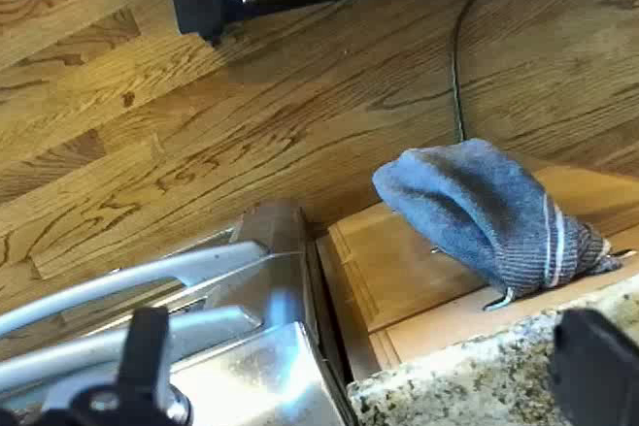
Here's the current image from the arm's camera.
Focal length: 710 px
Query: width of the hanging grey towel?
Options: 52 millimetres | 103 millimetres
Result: 103 millimetres
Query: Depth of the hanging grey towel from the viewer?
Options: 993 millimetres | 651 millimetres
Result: 651 millimetres
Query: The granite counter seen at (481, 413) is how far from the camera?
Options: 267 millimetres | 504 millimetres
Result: 504 millimetres
